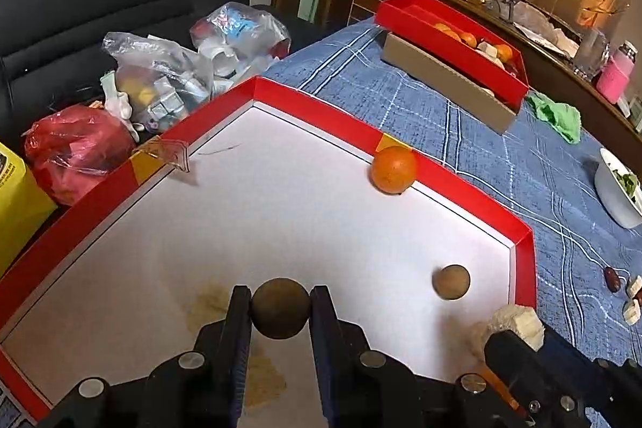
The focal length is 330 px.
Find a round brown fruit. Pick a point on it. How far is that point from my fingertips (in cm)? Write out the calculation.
Where the fingertips would meet: at (272, 299), depth ≈ 13.1 cm
Round brown fruit: at (281, 301), depth ≈ 10.9 cm
Forward = object depth - fingertip depth = 10.9 - 13.1 = -2.2 cm
Right of the fingertips ≈ 0.3 cm
Down from the fingertips ≈ -0.5 cm
Total distance = √(forward² + right² + down²) = √((-2.2)² + 0.3² + (-0.5)²) = 2.3 cm
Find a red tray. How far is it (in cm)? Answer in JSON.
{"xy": [409, 17], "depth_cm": 36.3}
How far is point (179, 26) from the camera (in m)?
0.88
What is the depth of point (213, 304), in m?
0.16
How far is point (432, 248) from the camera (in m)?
0.21
